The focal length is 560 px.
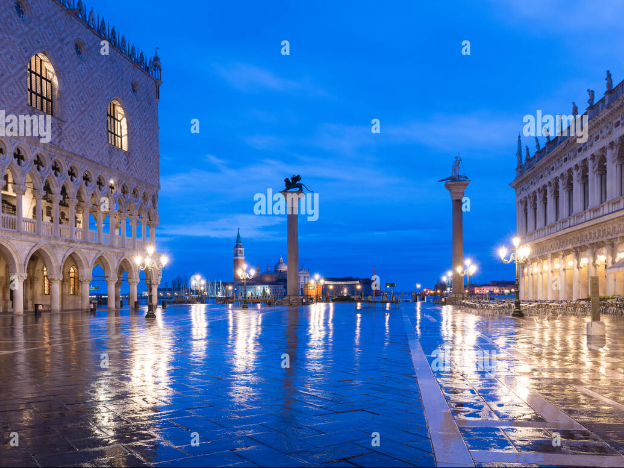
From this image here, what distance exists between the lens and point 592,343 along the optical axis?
1410 cm

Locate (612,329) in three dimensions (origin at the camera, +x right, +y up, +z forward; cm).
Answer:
(996, -316, 1894)

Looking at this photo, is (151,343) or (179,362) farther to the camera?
(151,343)

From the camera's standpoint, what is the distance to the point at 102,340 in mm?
15878

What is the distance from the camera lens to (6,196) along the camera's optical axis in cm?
3726

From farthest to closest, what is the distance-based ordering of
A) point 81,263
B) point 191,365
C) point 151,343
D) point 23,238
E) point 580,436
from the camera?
point 81,263
point 23,238
point 151,343
point 191,365
point 580,436

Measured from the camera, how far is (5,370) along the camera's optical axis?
960 centimetres

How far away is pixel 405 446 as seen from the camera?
497cm

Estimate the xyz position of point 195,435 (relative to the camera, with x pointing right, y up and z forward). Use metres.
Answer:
(-1.11, -1.90, 5.22)

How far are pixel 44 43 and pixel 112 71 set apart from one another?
8.64 m

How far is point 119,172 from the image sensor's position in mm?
43565

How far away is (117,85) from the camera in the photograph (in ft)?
144

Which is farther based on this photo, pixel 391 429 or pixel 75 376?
pixel 75 376

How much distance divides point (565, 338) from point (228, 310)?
28537 mm

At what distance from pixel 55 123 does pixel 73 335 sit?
22788 millimetres

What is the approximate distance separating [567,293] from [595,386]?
38.8 metres

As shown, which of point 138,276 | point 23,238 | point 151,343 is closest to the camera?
point 151,343

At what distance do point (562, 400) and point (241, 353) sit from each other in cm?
705

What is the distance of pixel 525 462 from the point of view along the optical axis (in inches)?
179

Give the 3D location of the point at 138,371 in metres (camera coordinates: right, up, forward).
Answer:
(-3.00, -2.38, 9.44)

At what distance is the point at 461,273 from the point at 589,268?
455 inches

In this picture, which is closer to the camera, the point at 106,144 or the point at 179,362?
the point at 179,362

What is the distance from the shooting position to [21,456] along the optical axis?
454 centimetres
